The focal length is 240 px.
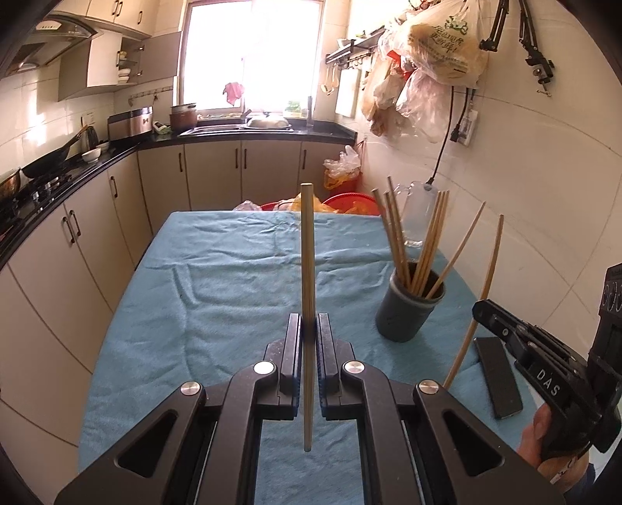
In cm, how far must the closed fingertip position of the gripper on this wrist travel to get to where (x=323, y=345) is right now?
4.0

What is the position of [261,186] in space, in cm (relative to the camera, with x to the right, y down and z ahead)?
(-31.2, -46.9, 147.7)

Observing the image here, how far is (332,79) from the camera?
142.5 centimetres

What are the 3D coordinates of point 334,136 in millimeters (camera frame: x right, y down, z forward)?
(161, -771, 1360)

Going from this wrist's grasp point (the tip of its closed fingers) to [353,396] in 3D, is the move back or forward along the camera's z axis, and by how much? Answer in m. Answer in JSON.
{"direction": "back", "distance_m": 0.065}

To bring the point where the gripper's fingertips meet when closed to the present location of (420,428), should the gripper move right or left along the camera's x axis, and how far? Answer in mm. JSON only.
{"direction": "right", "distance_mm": 32}

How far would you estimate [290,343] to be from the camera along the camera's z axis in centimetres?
9.2

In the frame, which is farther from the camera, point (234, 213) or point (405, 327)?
point (234, 213)

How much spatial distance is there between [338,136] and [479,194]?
1058 millimetres

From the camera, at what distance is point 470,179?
1.811 feet

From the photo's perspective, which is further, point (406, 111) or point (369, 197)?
point (369, 197)

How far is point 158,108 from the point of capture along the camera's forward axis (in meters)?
1.373

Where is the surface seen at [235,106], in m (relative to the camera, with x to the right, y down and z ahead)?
(-0.590, -1.225, 1.573)

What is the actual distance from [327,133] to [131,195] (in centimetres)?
134.0

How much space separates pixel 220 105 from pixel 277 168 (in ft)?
2.939

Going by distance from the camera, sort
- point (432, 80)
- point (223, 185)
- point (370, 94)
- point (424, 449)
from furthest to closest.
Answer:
point (223, 185)
point (370, 94)
point (432, 80)
point (424, 449)

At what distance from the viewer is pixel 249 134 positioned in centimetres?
125.9

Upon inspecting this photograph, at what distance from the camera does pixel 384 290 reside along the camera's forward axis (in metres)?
0.430

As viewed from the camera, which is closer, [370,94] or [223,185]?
[370,94]

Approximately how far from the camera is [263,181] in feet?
4.781

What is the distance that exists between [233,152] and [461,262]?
1329 millimetres

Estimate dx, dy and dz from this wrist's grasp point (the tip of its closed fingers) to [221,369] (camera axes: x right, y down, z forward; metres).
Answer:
(-0.113, 0.107, 0.139)

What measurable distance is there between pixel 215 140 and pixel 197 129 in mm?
348

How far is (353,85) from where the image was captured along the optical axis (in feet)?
4.046

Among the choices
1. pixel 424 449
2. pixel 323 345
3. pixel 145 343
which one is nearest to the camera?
pixel 424 449

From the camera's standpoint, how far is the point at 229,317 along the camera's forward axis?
1.114 ft

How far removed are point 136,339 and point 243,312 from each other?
178mm
